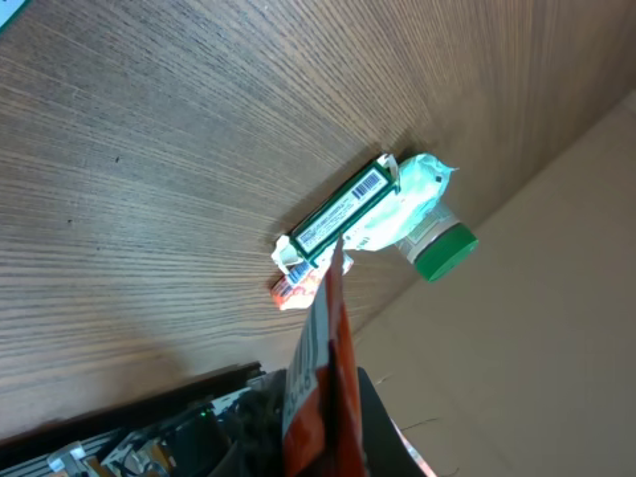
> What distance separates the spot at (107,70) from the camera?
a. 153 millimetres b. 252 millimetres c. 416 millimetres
a
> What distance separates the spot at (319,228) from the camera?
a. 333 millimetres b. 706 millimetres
a
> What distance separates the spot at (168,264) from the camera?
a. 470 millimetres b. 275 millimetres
b
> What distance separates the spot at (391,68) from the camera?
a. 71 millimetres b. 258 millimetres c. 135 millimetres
b
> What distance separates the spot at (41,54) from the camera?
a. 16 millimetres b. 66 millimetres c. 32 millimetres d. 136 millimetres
d
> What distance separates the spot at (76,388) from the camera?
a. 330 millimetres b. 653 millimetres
a
